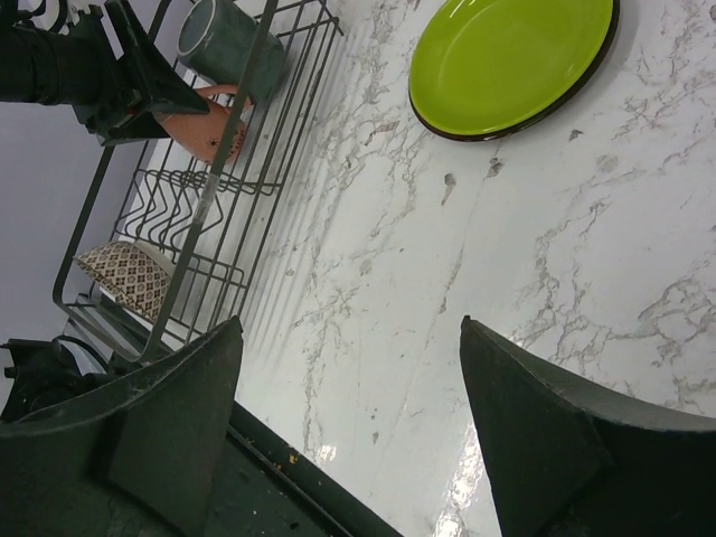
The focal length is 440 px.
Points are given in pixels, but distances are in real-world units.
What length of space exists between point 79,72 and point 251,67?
14.3 cm

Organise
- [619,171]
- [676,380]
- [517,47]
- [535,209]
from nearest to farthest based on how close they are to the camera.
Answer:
[676,380]
[619,171]
[535,209]
[517,47]

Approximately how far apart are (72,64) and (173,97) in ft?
0.270

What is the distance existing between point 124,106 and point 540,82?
1.138ft

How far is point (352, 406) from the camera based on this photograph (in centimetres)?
35.0

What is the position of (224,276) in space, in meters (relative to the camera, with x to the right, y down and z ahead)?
(-0.151, 0.008, 0.500)

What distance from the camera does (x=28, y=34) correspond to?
1.097ft

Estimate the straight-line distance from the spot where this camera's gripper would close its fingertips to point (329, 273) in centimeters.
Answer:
25.6

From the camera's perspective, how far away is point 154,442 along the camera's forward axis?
0.084m

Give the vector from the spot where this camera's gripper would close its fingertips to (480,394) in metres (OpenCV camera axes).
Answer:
(0.037, 0.015, -0.025)

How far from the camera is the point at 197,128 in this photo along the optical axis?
0.472 m

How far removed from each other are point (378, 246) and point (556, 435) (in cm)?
30.3

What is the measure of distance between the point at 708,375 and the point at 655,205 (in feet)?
0.326

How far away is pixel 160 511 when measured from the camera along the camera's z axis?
3.39 inches

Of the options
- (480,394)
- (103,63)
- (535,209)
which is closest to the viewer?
(480,394)

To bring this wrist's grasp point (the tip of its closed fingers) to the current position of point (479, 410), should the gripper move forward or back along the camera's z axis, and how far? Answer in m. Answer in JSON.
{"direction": "back", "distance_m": 0.024}

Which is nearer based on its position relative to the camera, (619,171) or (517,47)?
(619,171)

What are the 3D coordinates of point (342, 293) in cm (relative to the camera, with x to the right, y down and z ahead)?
(-1.2, 2.1, 38.8)

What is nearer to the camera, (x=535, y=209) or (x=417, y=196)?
(x=535, y=209)

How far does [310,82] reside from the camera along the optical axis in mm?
498

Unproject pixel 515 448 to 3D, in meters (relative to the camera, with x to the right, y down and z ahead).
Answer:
(0.036, 0.040, 0.098)

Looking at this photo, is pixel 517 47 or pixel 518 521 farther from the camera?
pixel 517 47

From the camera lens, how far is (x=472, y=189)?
336mm

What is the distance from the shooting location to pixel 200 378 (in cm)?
10.8

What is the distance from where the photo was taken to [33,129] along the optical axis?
24.95 inches

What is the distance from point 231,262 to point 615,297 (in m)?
0.384

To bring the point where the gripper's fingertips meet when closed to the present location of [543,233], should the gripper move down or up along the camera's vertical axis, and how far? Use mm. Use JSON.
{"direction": "up", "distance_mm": 45}
